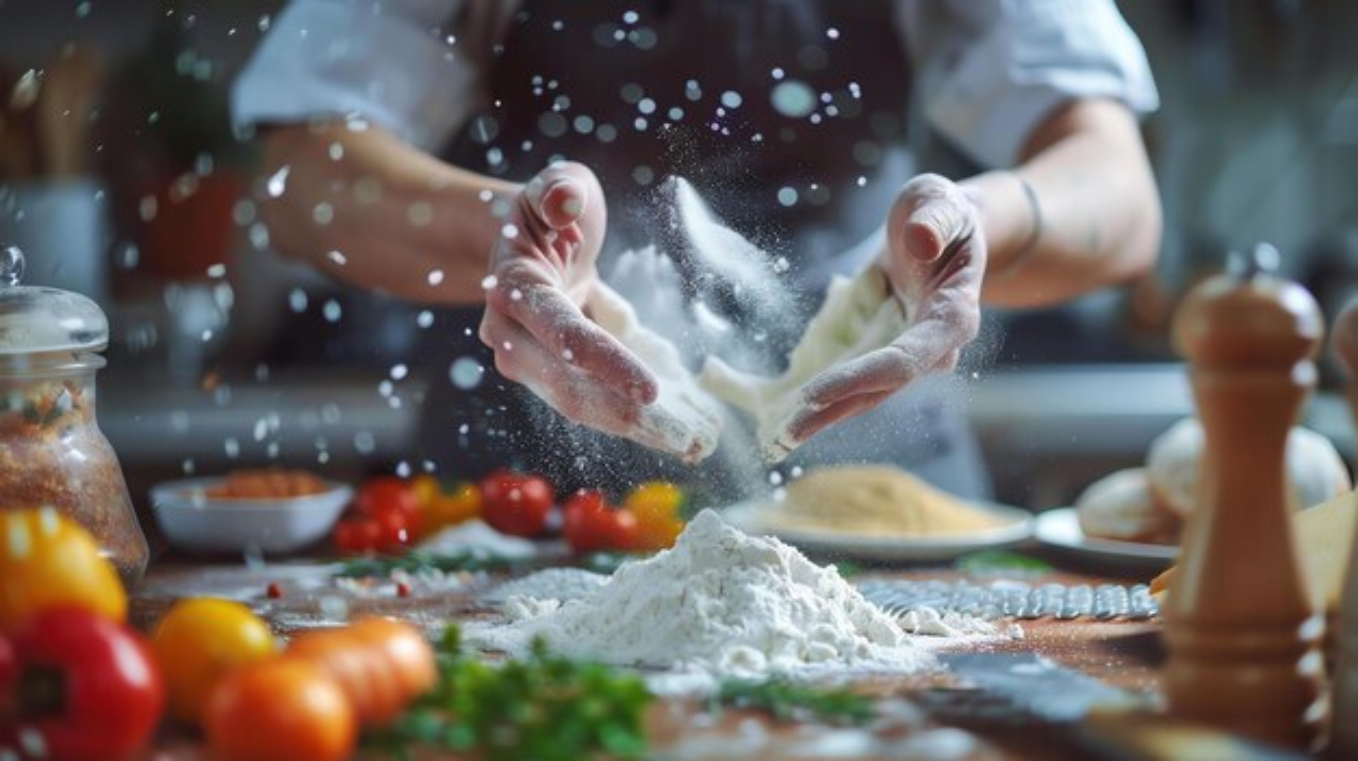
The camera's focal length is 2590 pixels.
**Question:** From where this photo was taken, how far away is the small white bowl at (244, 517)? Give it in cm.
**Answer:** About 154.2 centimetres.

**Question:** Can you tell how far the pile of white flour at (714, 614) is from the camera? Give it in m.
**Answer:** About 1.220 metres.

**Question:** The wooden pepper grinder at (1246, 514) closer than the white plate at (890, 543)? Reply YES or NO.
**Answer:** YES.

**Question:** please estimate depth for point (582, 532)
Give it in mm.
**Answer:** About 1564 millimetres.

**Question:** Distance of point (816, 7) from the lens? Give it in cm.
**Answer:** About 176.2 centimetres.

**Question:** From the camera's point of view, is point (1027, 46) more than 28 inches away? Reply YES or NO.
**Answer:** YES.

